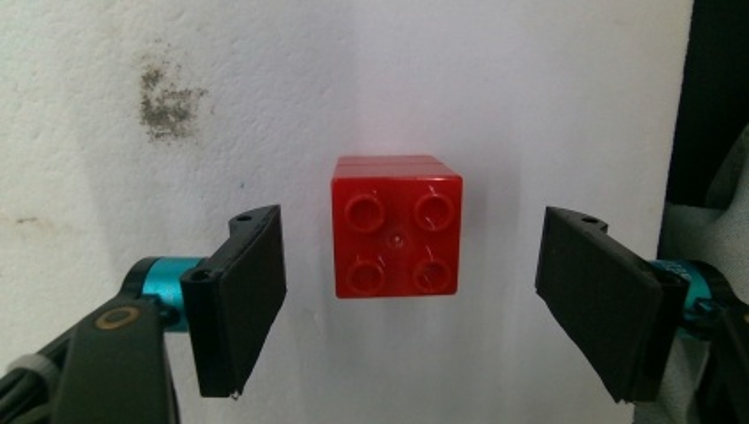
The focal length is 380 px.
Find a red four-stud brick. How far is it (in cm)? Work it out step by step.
Position in the image: (398, 228)
Endpoints: (332, 227), (460, 227)
Apparent span = 460 − 332 = 128 px
True span ≈ 3.0 cm
Distance from the camera = focal length × true span ÷ apparent span = 380 × 3.0 ÷ 128 = 8.9 cm
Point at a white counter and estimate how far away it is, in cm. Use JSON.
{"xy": [532, 90], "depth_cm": 12.2}
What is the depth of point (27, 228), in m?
0.13
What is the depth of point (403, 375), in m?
0.15
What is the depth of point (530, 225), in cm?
13.3
